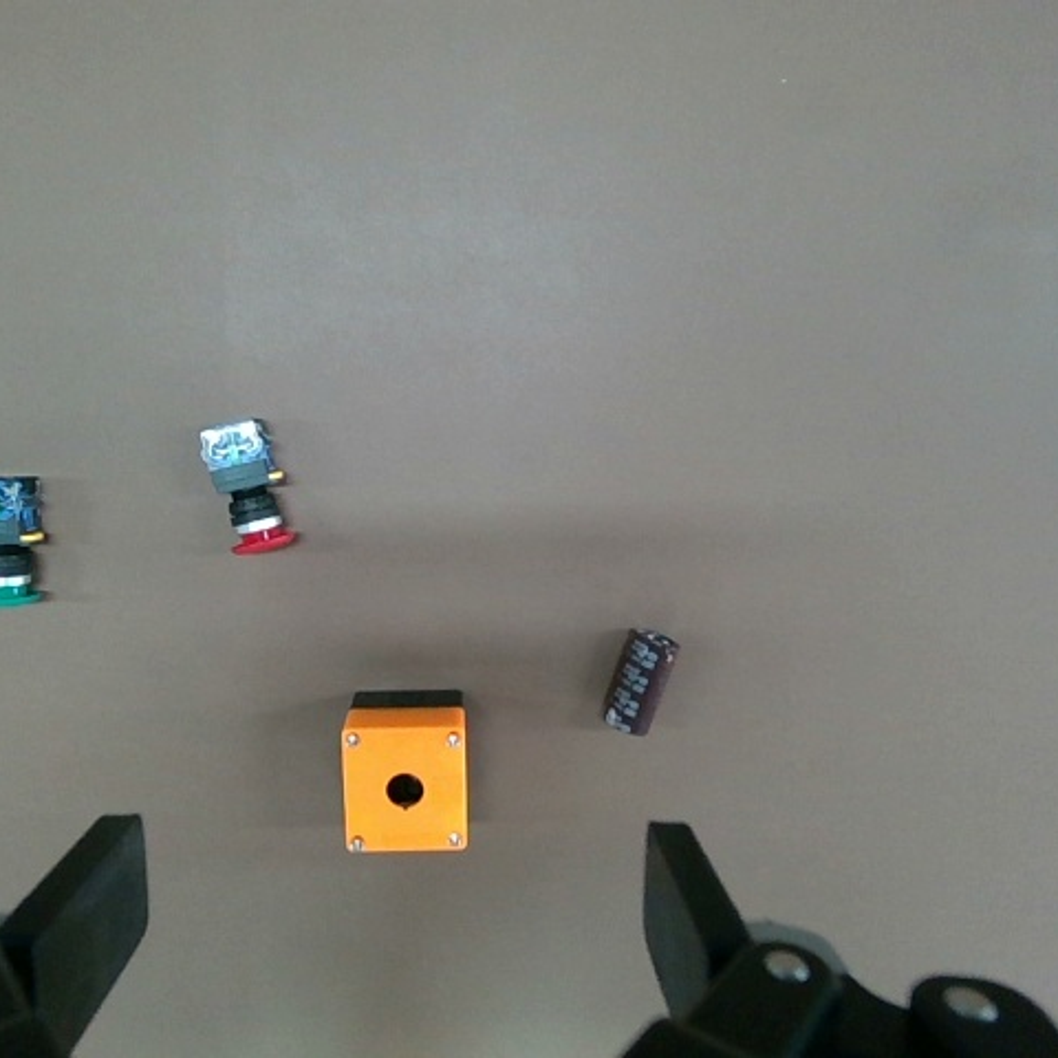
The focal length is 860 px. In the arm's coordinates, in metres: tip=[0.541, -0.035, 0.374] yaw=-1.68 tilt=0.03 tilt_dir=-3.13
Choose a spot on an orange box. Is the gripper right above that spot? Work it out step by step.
Orange box: at (402, 737)
Spot straight below the gripper: (434, 541)
Offset right in the image: about -0.020 m
Offset up in the image: about -0.106 m
Image right, in the arm's axes = (cos(yaw), sin(yaw)) = (cos(-1.68), sin(-1.68)) = (-0.109, -0.994)
Image up, in the arm's axes = (-sin(yaw), cos(yaw)) = (0.994, -0.109)
Move = offset right * image right + offset up * image up = -0.020 * (-0.109, -0.994) + (-0.106) * (0.994, -0.109) = (-0.103, 0.031) m
Target = tip + move = (0.541, -0.035) + (-0.103, 0.031) = (0.438, -0.004) m
Distance to move = sqrt((-0.103)^2 + 0.031^2) = 0.108 m
Lined up (within 0.02 m)? 0.108 >= 0.02, so no
